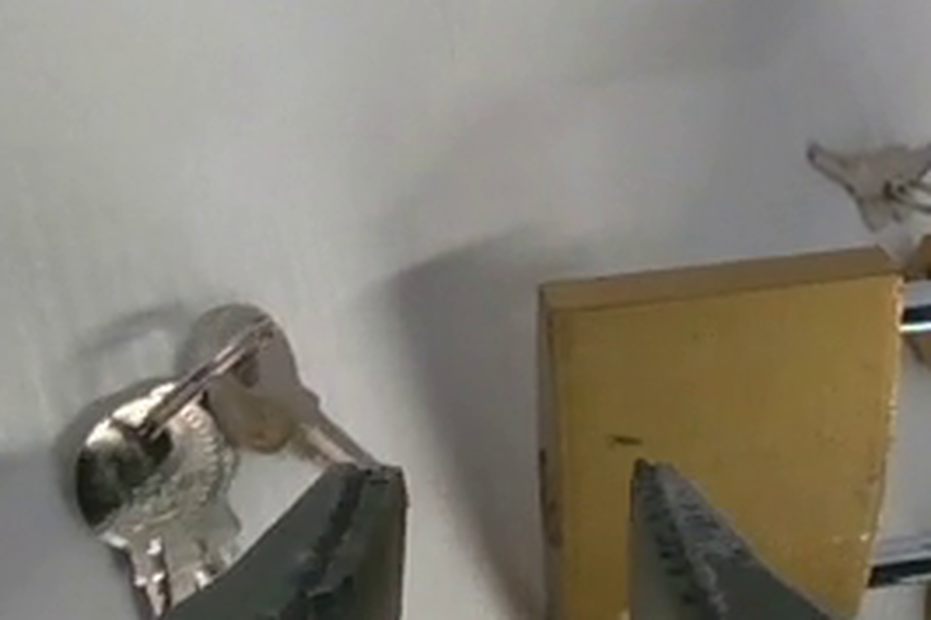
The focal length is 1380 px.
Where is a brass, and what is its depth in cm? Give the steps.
Pixel: (747, 373)
Endpoints: (545, 469), (890, 440)
Apparent size = √((890 - 545)² + (469 - 440)²) = 346 px
Real size ≈ 5.0 cm
Distance from the camera = focal length × real size / apparent size = 1380 × 5.0 / 346 = 19.9 cm
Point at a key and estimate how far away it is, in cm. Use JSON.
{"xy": [267, 408], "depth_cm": 17.4}
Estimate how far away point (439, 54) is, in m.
0.209
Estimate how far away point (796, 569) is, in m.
0.207
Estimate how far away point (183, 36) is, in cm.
17.0
